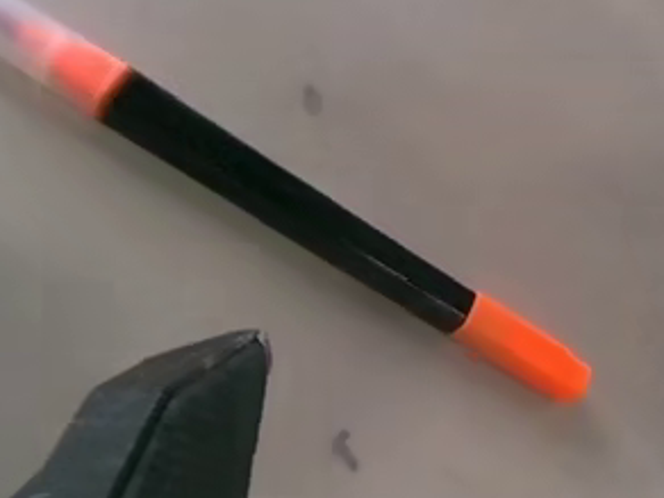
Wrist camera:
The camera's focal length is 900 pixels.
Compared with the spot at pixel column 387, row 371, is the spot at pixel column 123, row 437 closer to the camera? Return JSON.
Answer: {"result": true}
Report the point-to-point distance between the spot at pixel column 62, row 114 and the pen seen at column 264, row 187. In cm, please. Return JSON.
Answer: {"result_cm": 3.6}
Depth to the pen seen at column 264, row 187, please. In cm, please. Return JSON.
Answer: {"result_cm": 17.0}
